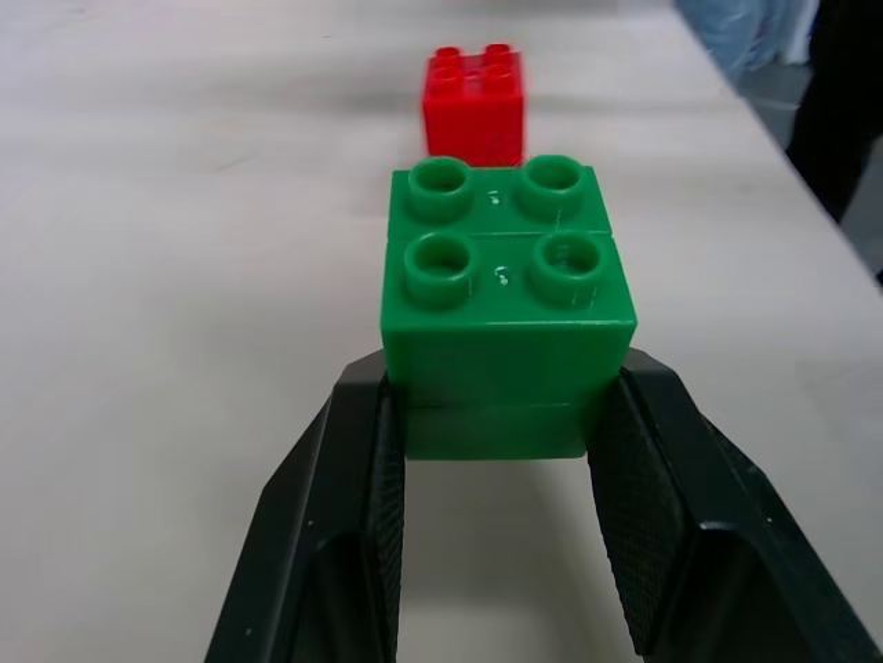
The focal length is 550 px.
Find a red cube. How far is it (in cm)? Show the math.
Pixel: (472, 104)
Opposite edges: (421, 105), (524, 105)
Size in pixels = 524 - 421 = 103 px
Physical size ~ 3.1 cm
Distance from the camera = focal length * physical size / size in pixels = 550 * 3.1 / 103 = 16.6 cm
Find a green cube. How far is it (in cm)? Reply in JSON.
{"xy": [500, 311], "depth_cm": 7.4}
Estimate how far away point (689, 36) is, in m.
0.27
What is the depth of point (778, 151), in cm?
19.7
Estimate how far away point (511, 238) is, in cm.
8.3
